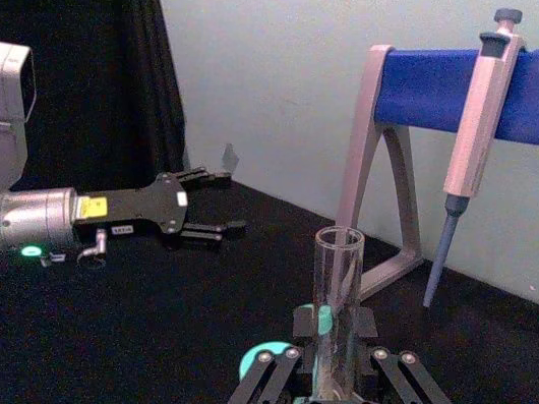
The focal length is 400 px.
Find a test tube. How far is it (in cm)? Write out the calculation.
Position in the image: (341, 247)
Edge pixels: (313, 312), (357, 314)
Apparent span = √((357 − 313)² + (314 − 312)²) = 44 px
True span ≈ 1.5 cm
Distance = focal length × true span / apparent span = 400 × 1.5 / 44 = 13.6 cm
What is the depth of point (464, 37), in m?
0.43
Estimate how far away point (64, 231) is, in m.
0.34
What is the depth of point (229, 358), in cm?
37.4
